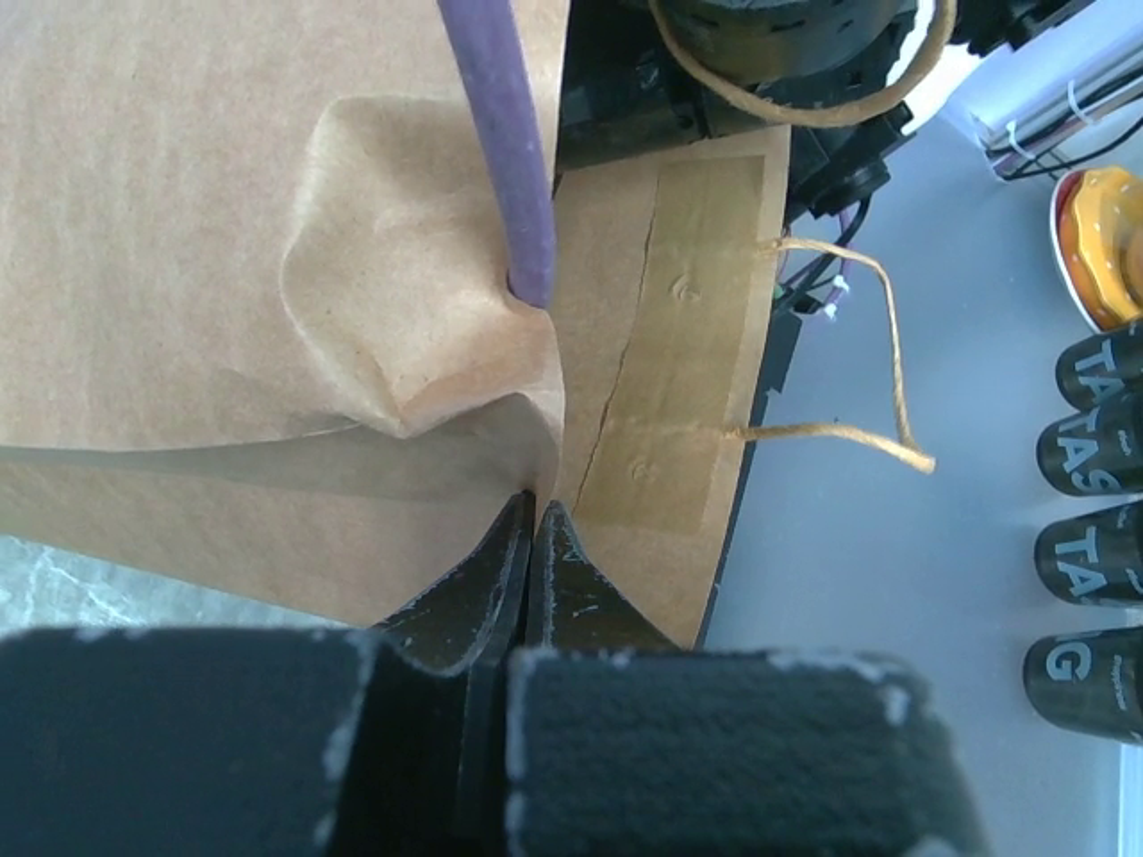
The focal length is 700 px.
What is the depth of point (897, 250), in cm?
58.4
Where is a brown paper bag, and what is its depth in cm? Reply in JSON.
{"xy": [279, 391], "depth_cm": 13.1}
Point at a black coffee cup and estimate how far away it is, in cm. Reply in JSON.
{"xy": [1081, 686], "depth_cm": 47.0}
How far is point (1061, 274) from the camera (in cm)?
63.2
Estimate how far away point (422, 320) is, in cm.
12.5
